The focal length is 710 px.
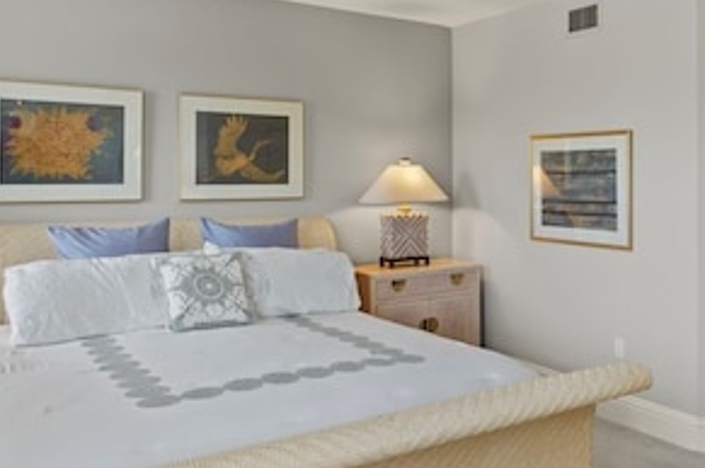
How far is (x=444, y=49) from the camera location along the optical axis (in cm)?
526

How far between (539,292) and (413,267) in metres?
0.86

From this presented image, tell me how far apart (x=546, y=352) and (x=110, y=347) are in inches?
106

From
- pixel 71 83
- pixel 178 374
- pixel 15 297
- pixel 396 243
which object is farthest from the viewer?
pixel 396 243

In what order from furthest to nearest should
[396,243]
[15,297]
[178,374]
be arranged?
[396,243] → [15,297] → [178,374]

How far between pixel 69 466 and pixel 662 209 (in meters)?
3.06

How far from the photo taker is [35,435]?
2.18 metres

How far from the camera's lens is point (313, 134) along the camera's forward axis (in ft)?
15.8

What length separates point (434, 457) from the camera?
7.71 ft

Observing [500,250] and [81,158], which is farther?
[500,250]

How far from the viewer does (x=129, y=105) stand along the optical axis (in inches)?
165

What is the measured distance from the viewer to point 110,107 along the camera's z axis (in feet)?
13.7

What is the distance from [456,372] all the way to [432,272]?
2.12 metres

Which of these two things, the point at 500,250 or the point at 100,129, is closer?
the point at 100,129

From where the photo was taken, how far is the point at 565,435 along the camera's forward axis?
262 cm

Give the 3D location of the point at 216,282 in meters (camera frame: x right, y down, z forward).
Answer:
(-0.62, 0.22, 3.53)

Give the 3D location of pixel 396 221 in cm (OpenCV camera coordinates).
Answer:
(32, -9, 487)

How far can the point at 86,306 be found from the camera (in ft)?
11.2

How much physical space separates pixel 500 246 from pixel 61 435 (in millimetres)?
3370

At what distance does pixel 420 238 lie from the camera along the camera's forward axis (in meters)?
4.94

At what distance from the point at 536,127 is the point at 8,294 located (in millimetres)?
3092

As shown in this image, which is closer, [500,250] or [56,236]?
[56,236]

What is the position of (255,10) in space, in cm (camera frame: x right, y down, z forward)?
(-59, -142, 454)
